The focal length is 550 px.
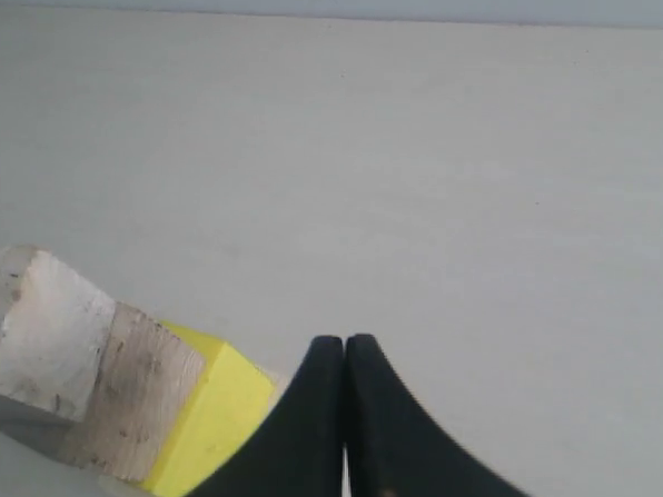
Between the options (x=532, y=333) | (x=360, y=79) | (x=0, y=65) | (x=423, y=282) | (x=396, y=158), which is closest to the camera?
(x=532, y=333)

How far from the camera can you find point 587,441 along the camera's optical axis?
0.30 meters

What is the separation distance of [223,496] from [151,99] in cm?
53.9

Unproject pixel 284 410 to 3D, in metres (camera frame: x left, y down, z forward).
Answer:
(0.007, 0.025, 0.086)

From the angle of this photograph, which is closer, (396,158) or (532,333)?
(532,333)

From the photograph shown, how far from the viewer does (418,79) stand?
0.47 m

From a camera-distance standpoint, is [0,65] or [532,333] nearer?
[532,333]

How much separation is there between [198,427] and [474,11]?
1.407 ft

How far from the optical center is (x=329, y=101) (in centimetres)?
48.5

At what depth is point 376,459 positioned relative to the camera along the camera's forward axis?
0.07 meters

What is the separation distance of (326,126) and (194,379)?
0.998 ft

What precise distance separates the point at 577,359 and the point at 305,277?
0.18 m

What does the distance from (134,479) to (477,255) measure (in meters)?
0.25

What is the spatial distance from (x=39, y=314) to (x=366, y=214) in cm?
28.3

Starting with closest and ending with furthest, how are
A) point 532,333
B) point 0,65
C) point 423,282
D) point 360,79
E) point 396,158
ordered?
point 532,333 → point 423,282 → point 396,158 → point 360,79 → point 0,65

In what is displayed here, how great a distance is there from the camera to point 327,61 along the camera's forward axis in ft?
1.69

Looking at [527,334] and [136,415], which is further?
[527,334]

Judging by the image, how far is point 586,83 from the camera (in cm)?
42.6

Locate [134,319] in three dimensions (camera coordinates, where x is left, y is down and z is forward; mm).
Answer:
(64, 23, 180)

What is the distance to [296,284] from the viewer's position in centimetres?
39.3

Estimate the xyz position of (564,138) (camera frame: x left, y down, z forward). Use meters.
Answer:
(-0.173, -0.082, 0.403)

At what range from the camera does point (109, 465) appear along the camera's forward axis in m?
0.18

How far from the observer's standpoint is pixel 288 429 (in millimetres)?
80
